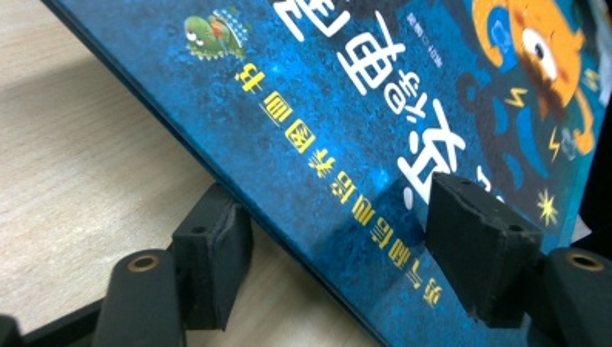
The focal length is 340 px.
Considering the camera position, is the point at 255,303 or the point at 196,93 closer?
the point at 196,93

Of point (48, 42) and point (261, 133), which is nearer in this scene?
point (261, 133)

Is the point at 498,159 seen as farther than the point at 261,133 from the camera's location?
Yes

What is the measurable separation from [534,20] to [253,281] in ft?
0.661

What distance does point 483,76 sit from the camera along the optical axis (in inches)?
5.43

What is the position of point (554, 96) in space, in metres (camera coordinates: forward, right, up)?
(0.180, 0.137, 0.043)

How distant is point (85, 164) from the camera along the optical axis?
0.103 m

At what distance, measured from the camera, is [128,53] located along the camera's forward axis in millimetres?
66

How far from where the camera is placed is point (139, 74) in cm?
6.7

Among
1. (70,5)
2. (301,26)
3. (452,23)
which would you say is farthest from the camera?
(452,23)

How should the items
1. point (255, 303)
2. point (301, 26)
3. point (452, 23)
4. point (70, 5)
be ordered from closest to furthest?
point (70, 5)
point (301, 26)
point (255, 303)
point (452, 23)

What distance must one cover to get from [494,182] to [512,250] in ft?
0.238

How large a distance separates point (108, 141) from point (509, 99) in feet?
0.554

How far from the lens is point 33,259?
88mm

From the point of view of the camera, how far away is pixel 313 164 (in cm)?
8.3

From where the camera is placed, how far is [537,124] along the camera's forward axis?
0.166 m

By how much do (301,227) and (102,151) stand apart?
7.2 centimetres

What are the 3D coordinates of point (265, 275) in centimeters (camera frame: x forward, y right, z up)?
(11.4, -1.3, -3.4)

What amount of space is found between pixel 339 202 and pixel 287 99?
0.095 ft

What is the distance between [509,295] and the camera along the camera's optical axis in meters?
0.067

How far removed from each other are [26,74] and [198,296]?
0.096 m

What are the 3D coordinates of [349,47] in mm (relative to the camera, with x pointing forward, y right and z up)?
(94, 12, 36)

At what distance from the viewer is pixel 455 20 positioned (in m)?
0.132
